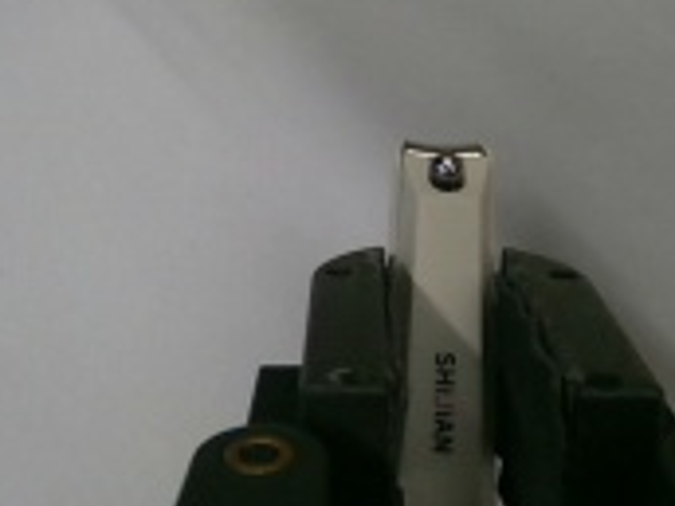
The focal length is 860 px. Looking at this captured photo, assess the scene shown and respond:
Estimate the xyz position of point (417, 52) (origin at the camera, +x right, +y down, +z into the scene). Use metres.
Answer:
(0.016, -0.040, 0.169)

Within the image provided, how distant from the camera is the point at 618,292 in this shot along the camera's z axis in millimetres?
148

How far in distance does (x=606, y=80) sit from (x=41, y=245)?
0.11 metres

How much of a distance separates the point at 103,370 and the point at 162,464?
0.067 ft

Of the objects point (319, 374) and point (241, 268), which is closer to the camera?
point (319, 374)

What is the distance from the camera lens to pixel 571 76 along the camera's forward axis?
163 mm

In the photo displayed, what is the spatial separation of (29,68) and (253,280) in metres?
0.07

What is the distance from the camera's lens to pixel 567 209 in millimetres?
154

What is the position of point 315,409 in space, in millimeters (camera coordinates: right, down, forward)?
(-2, 13, 72)

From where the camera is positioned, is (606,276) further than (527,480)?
Yes

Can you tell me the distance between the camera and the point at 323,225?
158 mm

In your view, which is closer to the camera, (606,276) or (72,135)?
(606,276)

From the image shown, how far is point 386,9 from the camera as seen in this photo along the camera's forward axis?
0.17 meters

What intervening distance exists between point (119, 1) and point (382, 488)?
14.0 centimetres

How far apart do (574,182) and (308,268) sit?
0.169 feet

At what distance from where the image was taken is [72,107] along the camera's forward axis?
6.81 inches

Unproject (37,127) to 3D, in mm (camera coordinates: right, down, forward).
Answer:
(-60, -25, 172)

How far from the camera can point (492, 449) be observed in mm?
89

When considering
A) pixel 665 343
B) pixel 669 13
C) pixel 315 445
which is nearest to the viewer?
pixel 315 445

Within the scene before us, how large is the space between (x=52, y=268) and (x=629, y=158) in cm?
10.9

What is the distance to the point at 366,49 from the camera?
17.0 cm

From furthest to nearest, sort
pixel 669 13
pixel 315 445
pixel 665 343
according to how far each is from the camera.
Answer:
pixel 669 13
pixel 665 343
pixel 315 445

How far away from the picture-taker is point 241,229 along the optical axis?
0.16 meters
